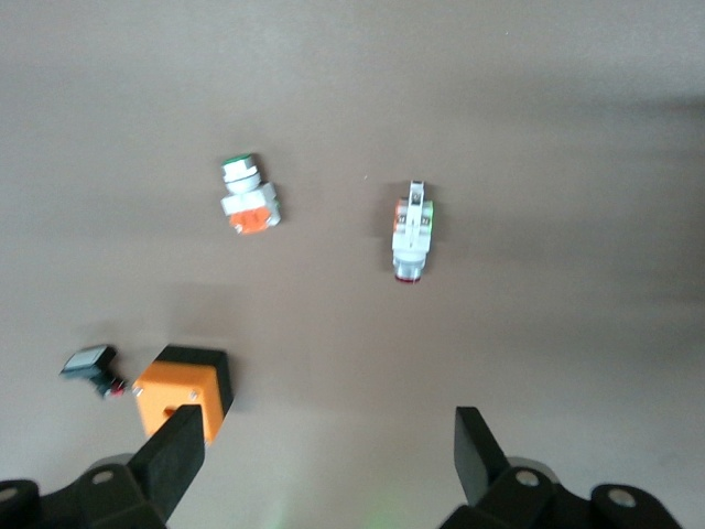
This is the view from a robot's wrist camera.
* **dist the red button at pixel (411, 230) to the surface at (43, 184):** 349 mm
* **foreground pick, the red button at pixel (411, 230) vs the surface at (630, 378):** the red button at pixel (411, 230)
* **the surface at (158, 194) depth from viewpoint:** 393 mm
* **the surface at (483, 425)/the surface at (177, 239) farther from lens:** the surface at (177, 239)
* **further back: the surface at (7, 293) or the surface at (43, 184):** the surface at (7, 293)
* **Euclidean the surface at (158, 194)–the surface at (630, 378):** 491 mm
